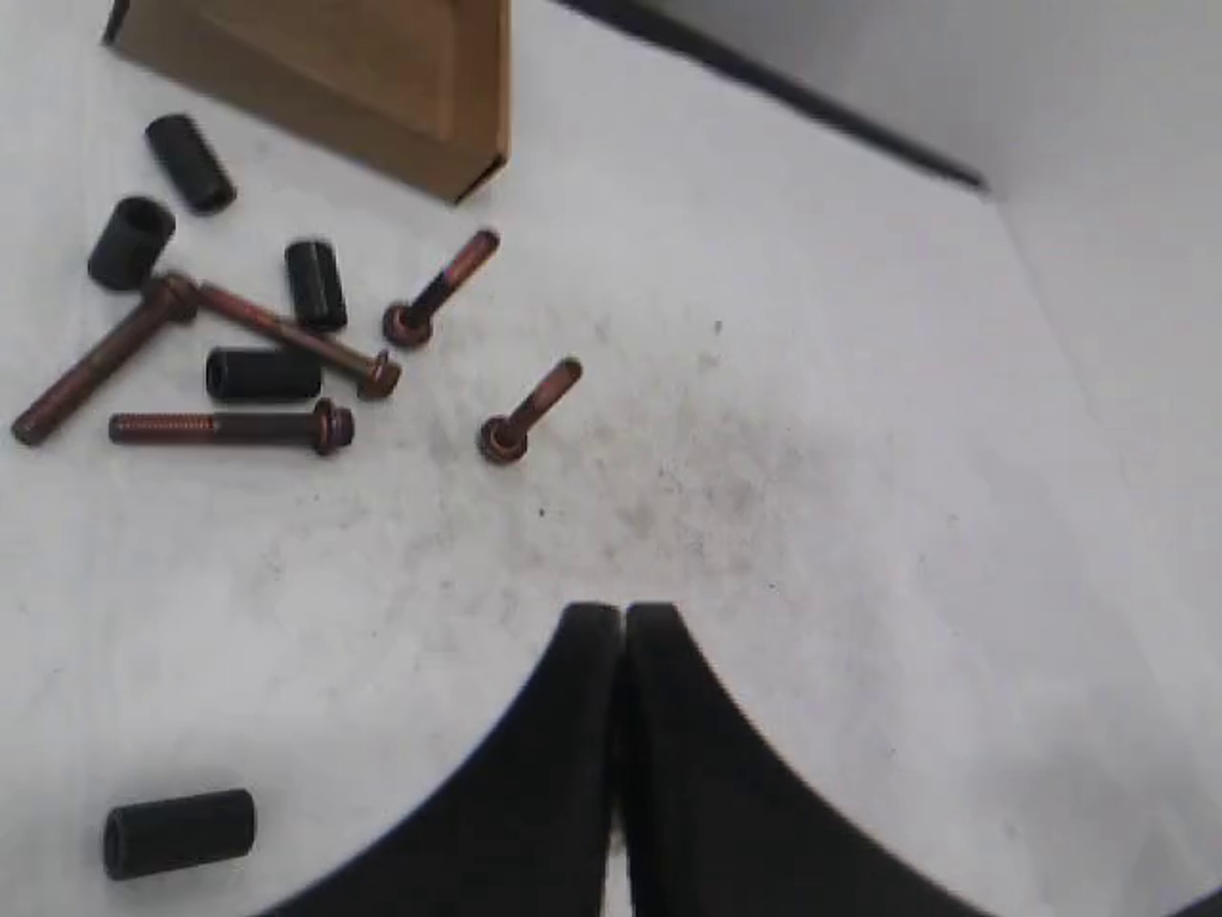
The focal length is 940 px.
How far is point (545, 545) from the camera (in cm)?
37.5
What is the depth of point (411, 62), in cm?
45.0
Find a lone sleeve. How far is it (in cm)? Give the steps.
Position in the image: (178, 831)
Endpoints: (174, 799), (184, 867)
Span in the image = sqrt((184 - 174)^2 + (867 - 799)^2) = 69 px
Real span ≈ 1.7 cm
Depth = focal length * real span / span in the image = 940 * 1.7 / 69 = 23.2 cm
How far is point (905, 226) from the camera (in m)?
0.759
